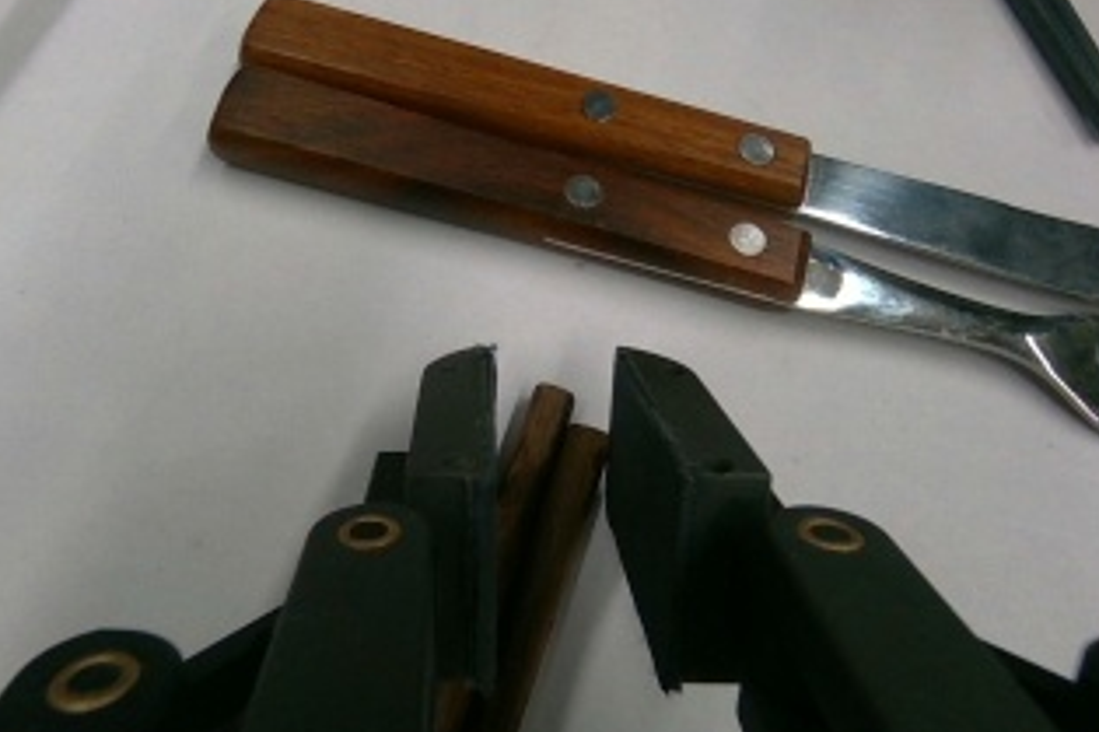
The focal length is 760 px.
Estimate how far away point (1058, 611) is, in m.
0.111
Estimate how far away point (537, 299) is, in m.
0.125
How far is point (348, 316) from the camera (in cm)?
12.1
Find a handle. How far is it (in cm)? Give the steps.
Pixel: (540, 106)
Edge pixels: (251, 26), (801, 177)
Size in pixels = √((801 - 251)² + (177 - 26)²) = 570 px
Physical size ≈ 9.5 cm
Depth = focal length · physical size / size in pixels = 760 · 9.5 / 570 = 12.7 cm
